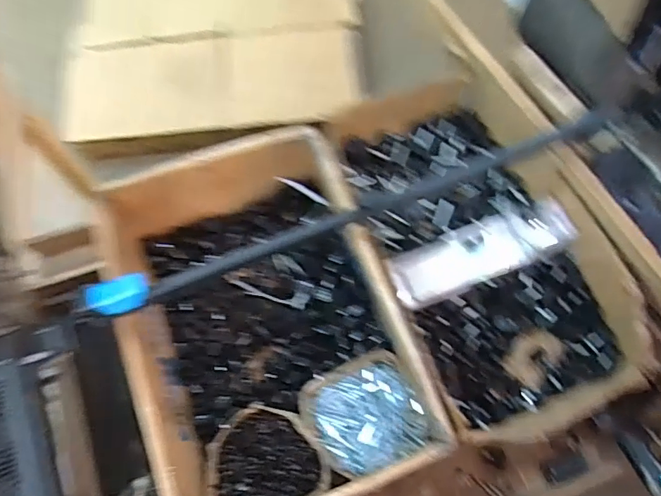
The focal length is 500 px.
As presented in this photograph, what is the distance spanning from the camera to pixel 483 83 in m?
0.897

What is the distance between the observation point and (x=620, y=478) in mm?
707

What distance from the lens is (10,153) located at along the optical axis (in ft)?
3.430

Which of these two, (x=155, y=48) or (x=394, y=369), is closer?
(x=394, y=369)

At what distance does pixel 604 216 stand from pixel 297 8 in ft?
5.370

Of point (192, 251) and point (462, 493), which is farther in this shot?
point (192, 251)

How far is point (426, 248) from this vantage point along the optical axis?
0.820 m

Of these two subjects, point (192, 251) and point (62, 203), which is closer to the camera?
point (192, 251)

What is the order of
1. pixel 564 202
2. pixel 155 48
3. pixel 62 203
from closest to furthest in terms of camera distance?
1. pixel 564 202
2. pixel 62 203
3. pixel 155 48

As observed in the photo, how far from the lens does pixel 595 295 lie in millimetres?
751

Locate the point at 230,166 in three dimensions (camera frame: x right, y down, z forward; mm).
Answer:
(-148, -120, 783)

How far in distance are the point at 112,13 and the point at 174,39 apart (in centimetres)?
27.0

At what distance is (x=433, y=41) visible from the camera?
95.8cm

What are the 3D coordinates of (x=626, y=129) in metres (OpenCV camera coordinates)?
(0.467, -0.187, 0.769)

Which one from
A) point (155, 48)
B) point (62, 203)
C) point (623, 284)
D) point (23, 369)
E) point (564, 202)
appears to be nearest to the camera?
point (23, 369)

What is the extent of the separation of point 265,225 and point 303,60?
120.9cm

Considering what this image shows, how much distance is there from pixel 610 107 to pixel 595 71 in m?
0.067

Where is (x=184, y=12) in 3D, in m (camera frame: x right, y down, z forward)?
(-0.539, -0.878, 2.018)

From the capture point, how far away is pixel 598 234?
739 millimetres

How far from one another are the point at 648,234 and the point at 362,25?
1599mm

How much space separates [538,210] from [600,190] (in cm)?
9.6

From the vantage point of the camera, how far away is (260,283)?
842 mm

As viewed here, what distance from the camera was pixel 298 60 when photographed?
6.262ft
